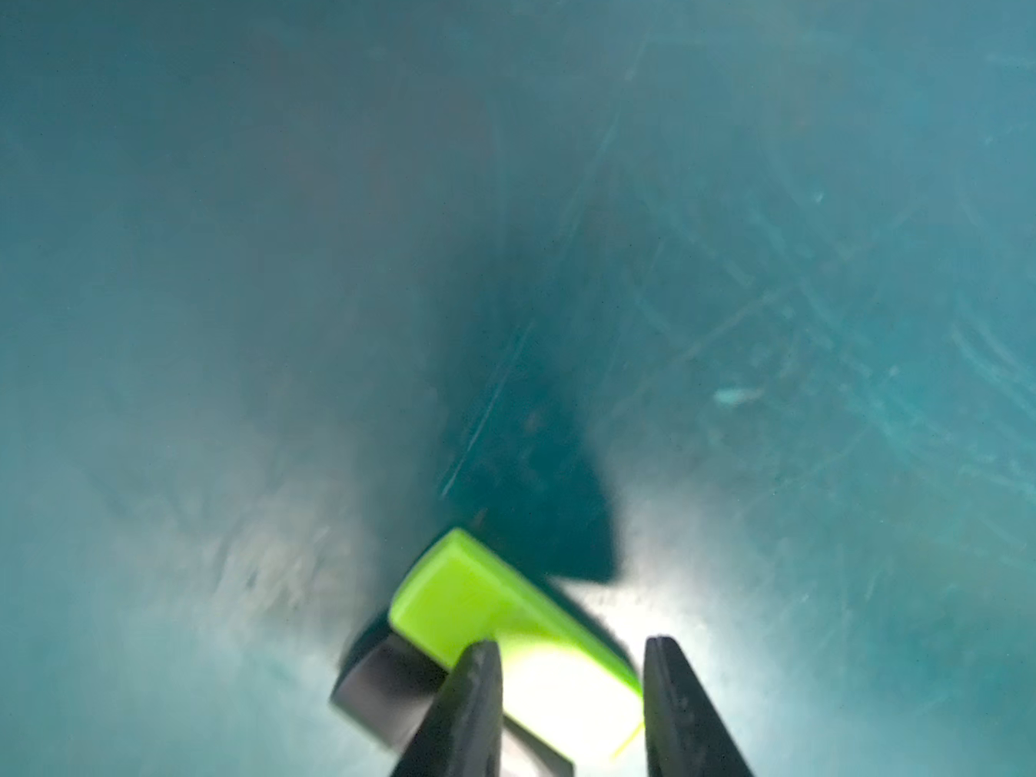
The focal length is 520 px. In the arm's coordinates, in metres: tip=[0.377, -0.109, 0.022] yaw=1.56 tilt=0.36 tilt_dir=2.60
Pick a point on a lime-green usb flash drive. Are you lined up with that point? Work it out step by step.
Lime-green usb flash drive: at (485, 605)
Where the gripper would land: (568, 590)
Error right in the picture ~ -0.017 m
Error up in the picture ~ 0.004 m
Picture right, in the arm's axes = (cos(yaw), sin(yaw)) = (cos(1.56), sin(1.56)) = (0.011, 1.000)
Picture up, in the arm's axes = (-sin(yaw), cos(yaw)) = (-1.000, 0.011)
Move = error right * picture right + error up * picture up = -0.017 * (0.011, 1.000) + 0.004 * (-1.000, 0.011) = (-0.004, -0.017) m
Target = tip + move = (0.377, -0.109) + (-0.004, -0.017) = (0.373, -0.126) m
Distance to move = sqrt((-0.004)**2 + (-0.017)**2) = 0.017 m
Lined up (within 0.02 m)? 0.017 < 0.02, so yes
